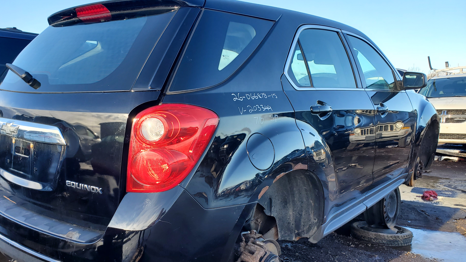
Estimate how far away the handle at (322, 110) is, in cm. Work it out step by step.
Edge pixels: (310, 110), (331, 108)
Actual size ≈ 11.5 cm
Apparent size = √((331 − 310)² + (110 − 108)²) = 21 px
Focal length ≈ 390 px
Distance from the camera = focal length × actual size / apparent size = 390 × 11.5 / 21 = 213.6 cm
